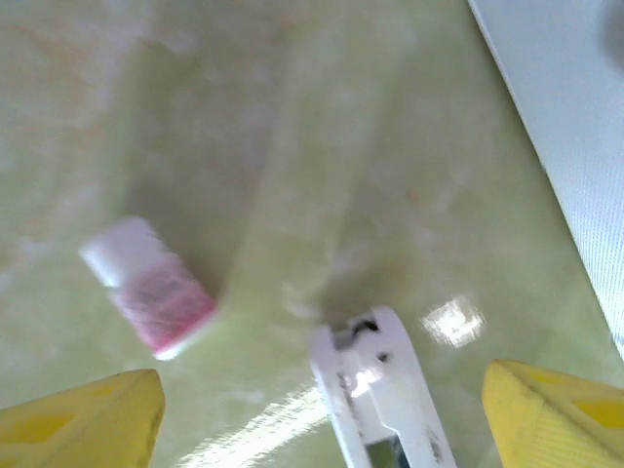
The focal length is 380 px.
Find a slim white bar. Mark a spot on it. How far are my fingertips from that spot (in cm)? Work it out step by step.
Where the fingertips would meet: pixel (321, 383), depth ≈ 9.3 cm
Slim white bar: pixel (380, 400), depth ≈ 13.5 cm
Forward = object depth - fingertip depth = 13.5 - 9.3 = 4.2 cm
Right of the fingertips ≈ 2.2 cm
Down from the fingertips ≈ 2.3 cm
Straight-line distance = √(forward² + right² + down²) = √(4.2² + 2.2² + 2.3²) = 5.3 cm
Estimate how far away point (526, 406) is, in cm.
7.6
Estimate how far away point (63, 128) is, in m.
0.157
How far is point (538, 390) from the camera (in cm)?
7.3
